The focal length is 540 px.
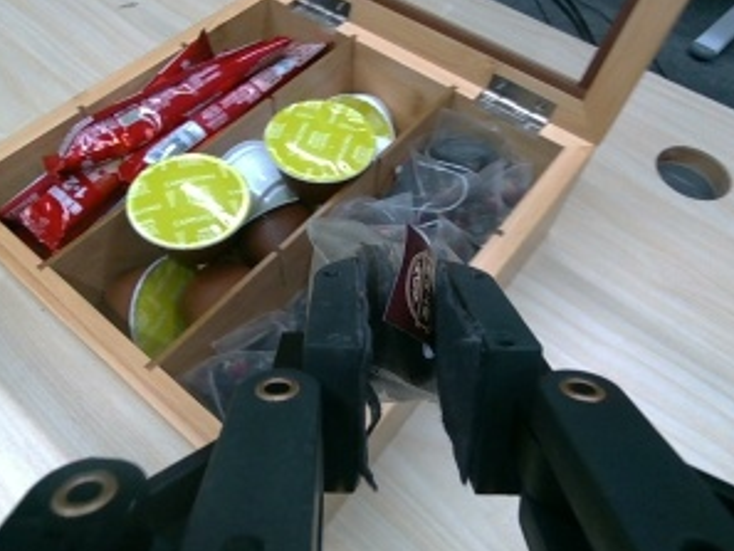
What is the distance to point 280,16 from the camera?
338mm

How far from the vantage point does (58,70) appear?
1.303 feet

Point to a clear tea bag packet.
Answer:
[411,285]

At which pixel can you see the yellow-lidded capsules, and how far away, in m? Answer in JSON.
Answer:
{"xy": [189, 201], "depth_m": 0.233}

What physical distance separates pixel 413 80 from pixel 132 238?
177 mm

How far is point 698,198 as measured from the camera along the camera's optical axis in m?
0.369

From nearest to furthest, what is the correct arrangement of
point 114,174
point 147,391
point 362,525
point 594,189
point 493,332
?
point 493,332 < point 147,391 < point 362,525 < point 114,174 < point 594,189

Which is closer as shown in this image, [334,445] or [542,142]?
[334,445]

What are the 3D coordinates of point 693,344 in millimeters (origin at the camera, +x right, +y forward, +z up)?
(180, 301, -38)

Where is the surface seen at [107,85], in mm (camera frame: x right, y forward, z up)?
(-139, 281, 102)

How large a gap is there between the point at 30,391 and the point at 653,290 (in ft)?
1.134

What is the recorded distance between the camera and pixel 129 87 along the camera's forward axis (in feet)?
0.938

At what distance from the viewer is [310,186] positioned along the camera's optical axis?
0.813ft

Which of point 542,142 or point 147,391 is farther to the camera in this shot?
point 542,142

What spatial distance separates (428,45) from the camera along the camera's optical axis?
30.3 centimetres

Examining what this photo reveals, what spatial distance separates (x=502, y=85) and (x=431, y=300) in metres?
0.219

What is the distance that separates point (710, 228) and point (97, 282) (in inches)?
14.17

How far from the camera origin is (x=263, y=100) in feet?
0.976

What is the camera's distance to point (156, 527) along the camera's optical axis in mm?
63
